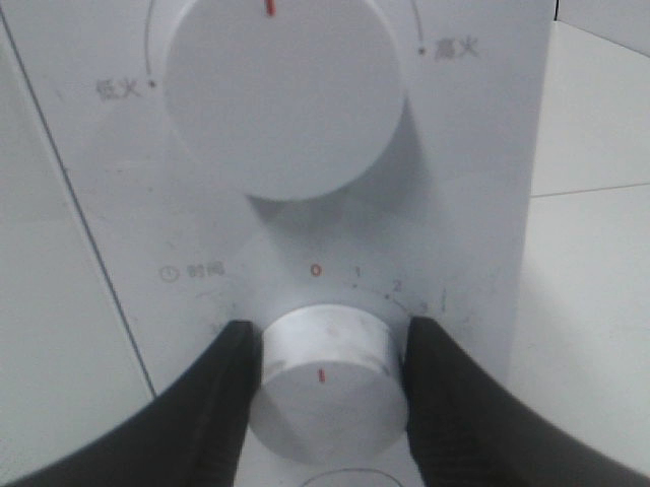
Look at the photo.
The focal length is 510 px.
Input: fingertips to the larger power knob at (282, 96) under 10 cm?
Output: Yes.
